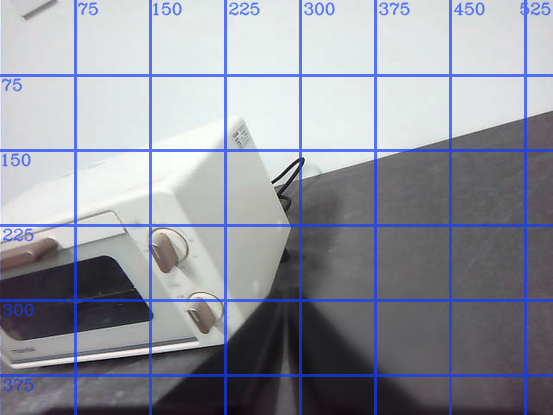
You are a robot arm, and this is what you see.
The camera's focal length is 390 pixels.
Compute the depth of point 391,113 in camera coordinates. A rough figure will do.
27 inches
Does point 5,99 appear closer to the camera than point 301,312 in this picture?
no
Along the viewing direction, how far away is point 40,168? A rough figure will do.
34 inches
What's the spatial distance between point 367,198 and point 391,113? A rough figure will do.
7 inches
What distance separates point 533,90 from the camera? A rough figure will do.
25 inches
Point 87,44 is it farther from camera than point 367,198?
yes
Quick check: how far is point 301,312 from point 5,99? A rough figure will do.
37 inches
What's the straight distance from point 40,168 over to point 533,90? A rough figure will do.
39 inches
